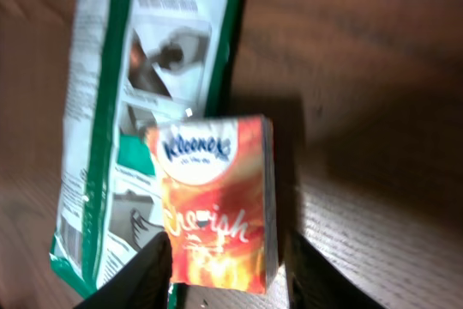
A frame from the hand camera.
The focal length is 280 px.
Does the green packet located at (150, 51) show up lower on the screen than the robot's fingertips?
No.

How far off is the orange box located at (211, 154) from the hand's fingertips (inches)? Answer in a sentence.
The gap between the jaw tips and the orange box located at (211, 154) is about 1.5 in.

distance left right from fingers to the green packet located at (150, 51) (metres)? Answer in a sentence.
The lateral move that lines the hand up with the green packet located at (150, 51) is 0.040 m to the left.

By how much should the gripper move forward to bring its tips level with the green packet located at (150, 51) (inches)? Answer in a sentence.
Measured along the approach axis, the fingertips are short of the green packet located at (150, 51) by 3.5 in.

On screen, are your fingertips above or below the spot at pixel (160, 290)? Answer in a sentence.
In the image, the fingertips are above the spot at pixel (160, 290).

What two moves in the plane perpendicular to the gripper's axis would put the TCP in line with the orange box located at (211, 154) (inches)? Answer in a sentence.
It's 0.2 in to the left and 1.0 in up in the gripper's frame.

